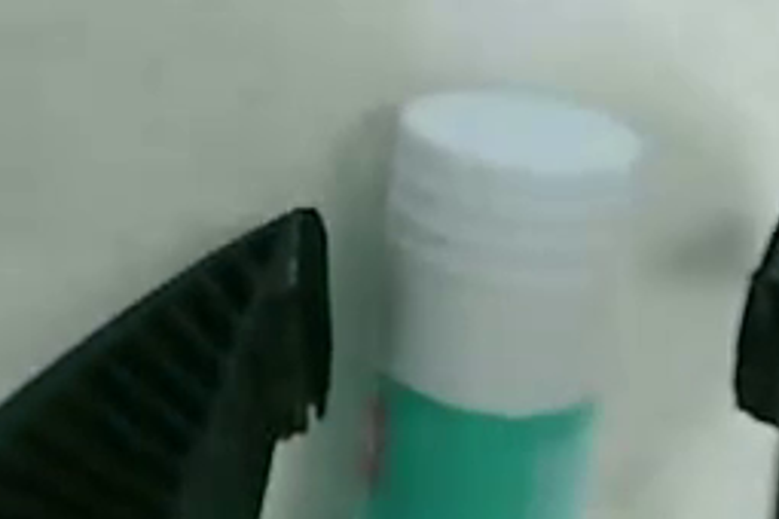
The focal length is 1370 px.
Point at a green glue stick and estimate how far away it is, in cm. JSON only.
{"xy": [484, 398], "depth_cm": 12.4}
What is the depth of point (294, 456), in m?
0.149
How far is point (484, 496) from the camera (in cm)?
12.6
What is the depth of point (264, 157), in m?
0.141
